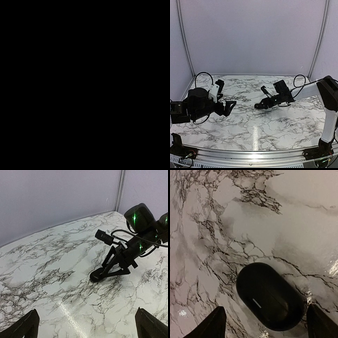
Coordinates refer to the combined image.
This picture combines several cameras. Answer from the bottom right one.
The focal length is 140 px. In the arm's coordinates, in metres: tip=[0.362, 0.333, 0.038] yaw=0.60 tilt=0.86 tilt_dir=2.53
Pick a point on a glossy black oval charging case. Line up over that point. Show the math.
Glossy black oval charging case: pixel (271, 297)
Where the gripper would land: (267, 313)
Gap right in the image: about 0.003 m
Gap up in the image: about 0.013 m
Image right, in the arm's axes = (cos(yaw), sin(yaw)) = (cos(0.60), sin(0.60)) = (0.825, 0.565)
Image up, in the arm's axes = (-sin(yaw), cos(yaw)) = (-0.565, 0.825)
Move = gap right * image right + gap up * image up = 0.003 * (0.825, 0.565) + 0.013 * (-0.565, 0.825) = (-0.005, 0.012) m
Target = tip + move = (0.362, 0.333) + (-0.005, 0.012) = (0.357, 0.345) m
Length of the move = sqrt((-0.005)^2 + 0.012^2) = 0.013 m
Lined up to begin with (within 0.02 m)? 0.013 < 0.02, so yes
